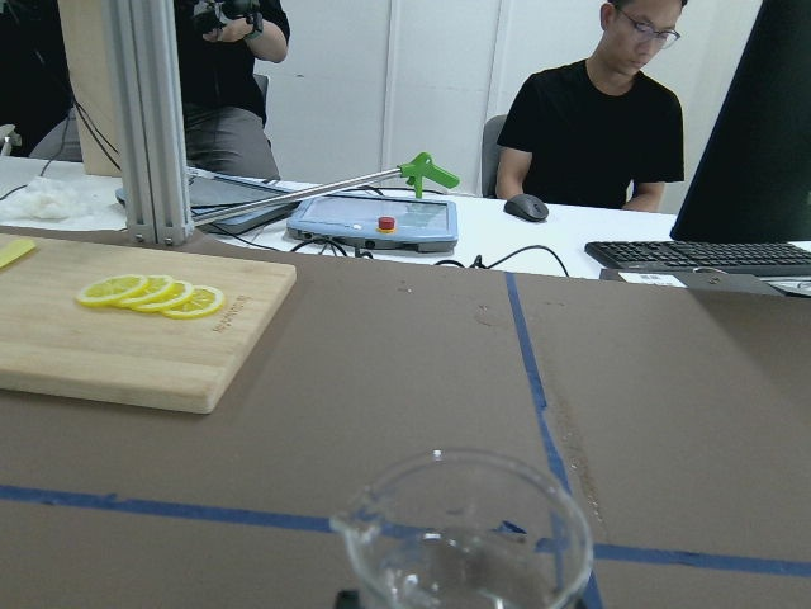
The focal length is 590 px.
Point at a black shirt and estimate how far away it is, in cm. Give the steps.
Pixel: (592, 140)
Edge pixels: (504, 126), (682, 141)
Size in pixels = sqrt((682 - 504)^2 + (141 - 126)^2) = 179 px
Actual size: about 49.0 cm
Distance = focal length * actual size / size in pixels = 590 * 49.0 / 179 = 161.5 cm
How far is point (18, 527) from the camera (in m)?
0.311
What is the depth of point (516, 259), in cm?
100.9
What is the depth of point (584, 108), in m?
1.595
